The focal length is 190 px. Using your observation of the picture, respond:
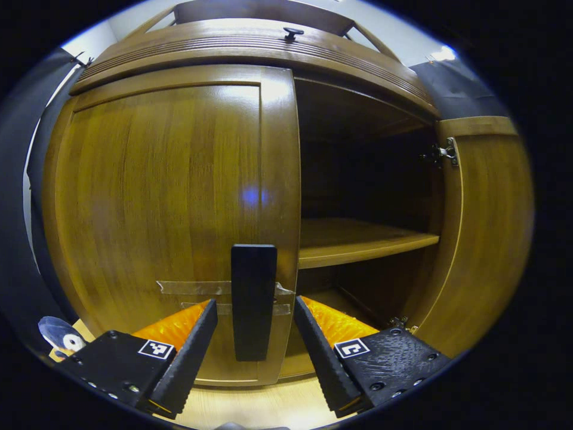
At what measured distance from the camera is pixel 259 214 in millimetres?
143

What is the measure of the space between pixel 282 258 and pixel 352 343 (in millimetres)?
92

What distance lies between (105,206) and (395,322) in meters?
0.504

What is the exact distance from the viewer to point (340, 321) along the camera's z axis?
0.317ft

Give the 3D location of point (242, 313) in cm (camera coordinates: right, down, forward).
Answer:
(-2.9, 8.0, 11.8)

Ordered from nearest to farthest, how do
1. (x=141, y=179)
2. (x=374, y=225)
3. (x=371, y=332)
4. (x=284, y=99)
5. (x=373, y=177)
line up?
1. (x=371, y=332)
2. (x=141, y=179)
3. (x=284, y=99)
4. (x=374, y=225)
5. (x=373, y=177)

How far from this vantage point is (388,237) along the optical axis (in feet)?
0.807

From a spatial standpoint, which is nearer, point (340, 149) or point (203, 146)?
point (203, 146)

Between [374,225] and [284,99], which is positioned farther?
[374,225]

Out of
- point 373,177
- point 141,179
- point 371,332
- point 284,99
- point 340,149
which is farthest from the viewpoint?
point 340,149

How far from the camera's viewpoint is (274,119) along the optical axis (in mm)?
137

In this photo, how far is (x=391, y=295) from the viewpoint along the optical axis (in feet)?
1.090

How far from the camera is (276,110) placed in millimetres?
137

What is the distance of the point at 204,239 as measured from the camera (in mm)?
132

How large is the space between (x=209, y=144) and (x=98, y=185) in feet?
0.340

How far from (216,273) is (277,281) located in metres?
0.049

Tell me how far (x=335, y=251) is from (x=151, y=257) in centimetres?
17.0

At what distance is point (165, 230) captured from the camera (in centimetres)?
12.2

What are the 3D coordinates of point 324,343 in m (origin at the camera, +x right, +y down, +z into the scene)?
(0.023, 0.073, 0.076)

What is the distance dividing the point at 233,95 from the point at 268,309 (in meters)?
0.194

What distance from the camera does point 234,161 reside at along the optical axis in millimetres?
133

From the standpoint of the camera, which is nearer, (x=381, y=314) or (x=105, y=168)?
(x=105, y=168)

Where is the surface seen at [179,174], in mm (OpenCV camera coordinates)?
(-77, -34, 122)
